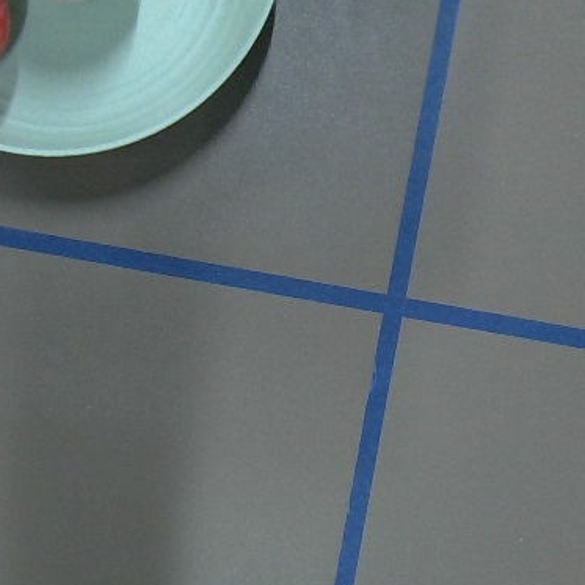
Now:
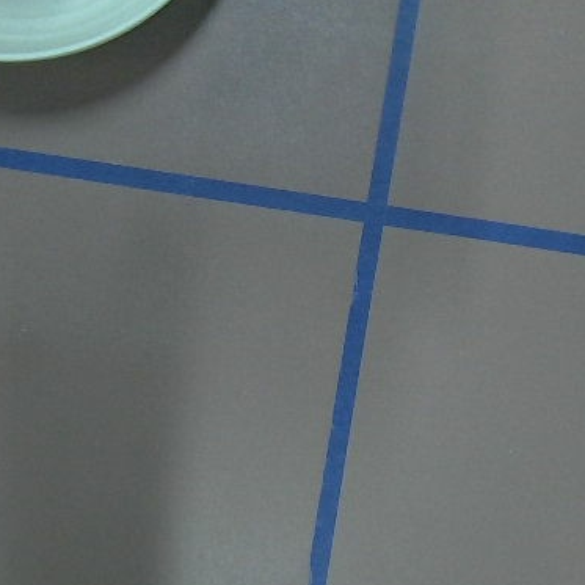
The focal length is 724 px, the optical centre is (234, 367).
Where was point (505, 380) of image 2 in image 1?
[518, 470]
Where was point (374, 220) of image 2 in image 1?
[393, 311]
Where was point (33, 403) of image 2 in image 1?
[56, 482]
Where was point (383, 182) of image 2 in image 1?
[403, 276]
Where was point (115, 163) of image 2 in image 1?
[143, 251]
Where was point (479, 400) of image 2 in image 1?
[492, 489]
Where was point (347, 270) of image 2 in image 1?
[366, 359]
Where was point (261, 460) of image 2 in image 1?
[278, 543]
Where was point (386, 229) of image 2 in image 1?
[405, 321]
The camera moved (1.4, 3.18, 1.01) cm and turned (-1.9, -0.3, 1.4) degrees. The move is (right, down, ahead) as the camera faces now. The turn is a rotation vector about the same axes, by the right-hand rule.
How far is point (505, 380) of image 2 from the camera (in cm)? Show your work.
Match in image 1: (518, 470)
Lens distortion: small
Corrected for the turn = (518, 470) rotated by (1.9, 0.3, -1.4) degrees = (523, 439)
Shift in y = 439 - 380 = 59 px
Pixels from centre = 439 - 367 = 72 px
Depth = (focal length * move down - pixels from centre * move ahead) / shift = (724 * 3.18 - 72 * 1.01) / 59 = (2302.32 - 72.72) / 59 = 2229.6 / 59 = 37.8 cm
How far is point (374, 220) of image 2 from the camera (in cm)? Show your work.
Match in image 1: (393, 311)
Lens distortion: small
Corrected for the turn = (393, 311) rotated by (1.9, 0.3, -1.4) degrees = (396, 283)
Shift in y = 283 - 220 = 63 px
Pixels from centre = 283 - 367 = -84 px
Depth = (focal length * move down - pixels from centre * move ahead) / shift = (724 * 3.18 - (-84) * 1.01) / 63 = (2302.32 - (-84.84)) / 63 = 2387.16 / 63 = 37.9 cm
